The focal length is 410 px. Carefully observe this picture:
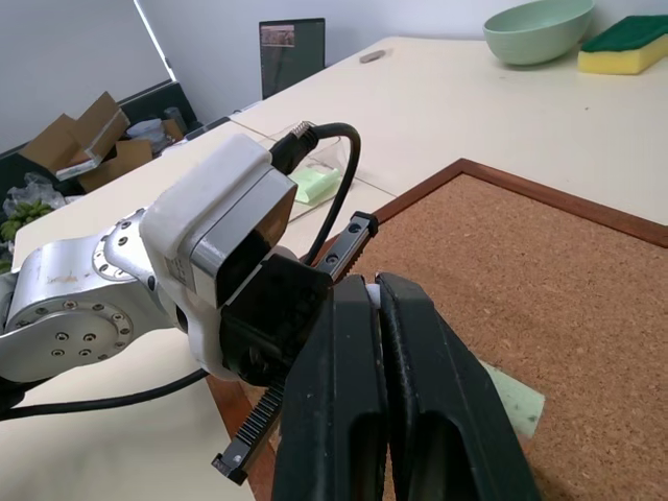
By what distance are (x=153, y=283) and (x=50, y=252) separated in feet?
0.245

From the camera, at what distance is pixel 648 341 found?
0.207 metres

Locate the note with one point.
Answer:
(514, 401)

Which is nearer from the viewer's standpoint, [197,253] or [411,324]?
[411,324]

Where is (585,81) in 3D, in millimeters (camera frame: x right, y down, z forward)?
(294, -195, 466)

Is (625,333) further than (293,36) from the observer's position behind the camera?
No

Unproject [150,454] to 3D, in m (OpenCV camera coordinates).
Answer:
(-0.111, 0.127, 0.253)

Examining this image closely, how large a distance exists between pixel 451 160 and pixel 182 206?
0.357 metres

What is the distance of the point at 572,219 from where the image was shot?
28.9cm

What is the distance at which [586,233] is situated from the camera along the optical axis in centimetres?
27.6

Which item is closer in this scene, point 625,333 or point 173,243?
point 173,243

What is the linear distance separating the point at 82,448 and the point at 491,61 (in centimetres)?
66.3

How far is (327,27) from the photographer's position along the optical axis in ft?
3.258

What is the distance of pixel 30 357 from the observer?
0.206 m

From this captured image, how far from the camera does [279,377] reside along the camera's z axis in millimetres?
169

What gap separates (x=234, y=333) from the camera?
0.157 m

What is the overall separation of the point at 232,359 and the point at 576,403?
0.163 m

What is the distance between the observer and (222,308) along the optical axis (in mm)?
159
